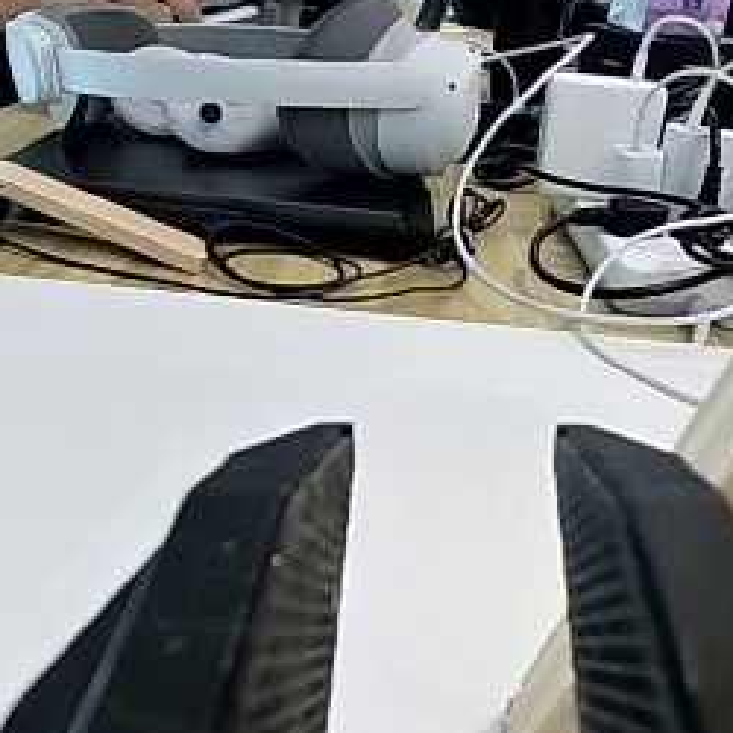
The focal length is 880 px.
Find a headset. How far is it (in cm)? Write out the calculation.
Pixel: (367, 95)
Endpoints: (16, 82), (479, 82)
Apparent span = 479 - 16 = 463 px
Real span: about 27.8 cm
Distance from the camera = focal length * real span / apparent span = 880 * 27.8 / 463 = 52.8 cm
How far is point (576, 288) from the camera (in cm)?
50.8
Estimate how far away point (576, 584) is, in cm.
9.1
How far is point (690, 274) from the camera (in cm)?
49.3
